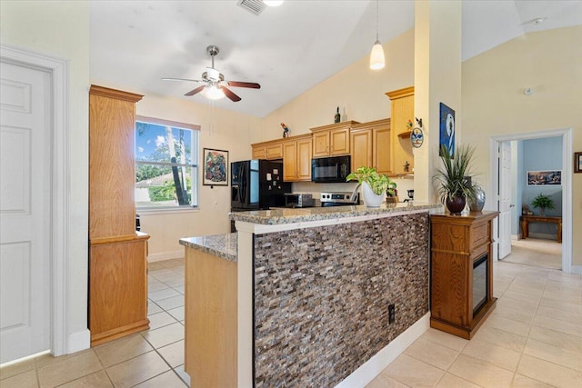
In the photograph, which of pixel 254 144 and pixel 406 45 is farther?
pixel 254 144

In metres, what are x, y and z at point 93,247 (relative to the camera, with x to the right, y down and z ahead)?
(-1.55, 0.42, 2.20)

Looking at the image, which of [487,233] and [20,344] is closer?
[20,344]

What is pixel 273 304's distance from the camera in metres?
1.24

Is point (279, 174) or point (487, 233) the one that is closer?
point (487, 233)

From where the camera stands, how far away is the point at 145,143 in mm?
4746

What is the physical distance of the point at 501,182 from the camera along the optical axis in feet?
16.2

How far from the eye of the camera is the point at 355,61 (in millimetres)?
4742

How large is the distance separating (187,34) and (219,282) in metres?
3.27

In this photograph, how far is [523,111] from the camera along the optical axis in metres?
4.44

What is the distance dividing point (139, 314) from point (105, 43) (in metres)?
3.18

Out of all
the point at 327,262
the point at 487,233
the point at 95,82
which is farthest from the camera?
the point at 95,82

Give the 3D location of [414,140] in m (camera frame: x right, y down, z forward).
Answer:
(1.15, -0.50, 2.63)

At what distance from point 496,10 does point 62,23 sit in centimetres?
498

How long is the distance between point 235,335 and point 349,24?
414 centimetres

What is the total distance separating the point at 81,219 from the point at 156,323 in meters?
1.17

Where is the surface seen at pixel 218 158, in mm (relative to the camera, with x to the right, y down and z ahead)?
(-1426, -699, 5547)

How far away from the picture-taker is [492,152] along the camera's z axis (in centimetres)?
478

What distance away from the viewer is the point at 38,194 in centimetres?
203

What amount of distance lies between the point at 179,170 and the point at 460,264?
4580mm

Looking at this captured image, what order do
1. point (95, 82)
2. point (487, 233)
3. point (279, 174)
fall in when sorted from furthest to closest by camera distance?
point (279, 174)
point (95, 82)
point (487, 233)

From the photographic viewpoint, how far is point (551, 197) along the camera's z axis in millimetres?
6938

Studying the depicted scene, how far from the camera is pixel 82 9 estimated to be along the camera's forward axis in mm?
2113
